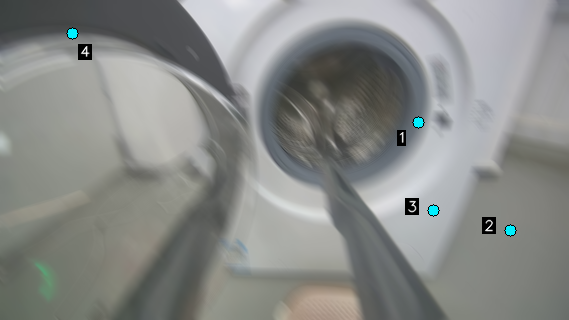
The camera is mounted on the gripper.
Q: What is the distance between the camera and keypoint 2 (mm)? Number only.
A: 795
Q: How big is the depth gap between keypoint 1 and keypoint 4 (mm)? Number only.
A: 274
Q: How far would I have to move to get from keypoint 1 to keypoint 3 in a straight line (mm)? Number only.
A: 228
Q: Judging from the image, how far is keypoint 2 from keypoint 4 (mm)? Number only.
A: 1280
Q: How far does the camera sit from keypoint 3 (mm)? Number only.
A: 515
